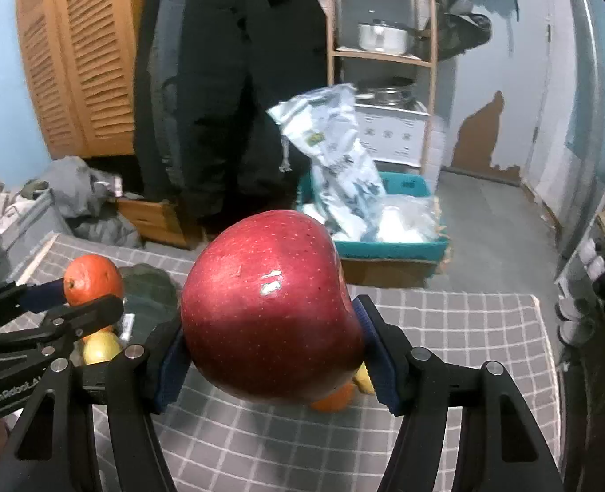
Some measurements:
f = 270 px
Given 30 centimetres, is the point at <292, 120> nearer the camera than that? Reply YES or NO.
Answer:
NO
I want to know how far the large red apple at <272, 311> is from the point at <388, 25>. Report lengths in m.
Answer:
approx 0.804 metres
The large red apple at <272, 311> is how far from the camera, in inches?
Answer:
Its depth is about 2.8 inches.
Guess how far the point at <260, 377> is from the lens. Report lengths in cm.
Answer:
The camera is 7.2 centimetres from the point at <260, 377>.
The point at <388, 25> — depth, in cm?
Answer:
Roughly 53.5 centimetres.
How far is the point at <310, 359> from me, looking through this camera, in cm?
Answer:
The point at <310, 359> sits about 7.3 centimetres away.
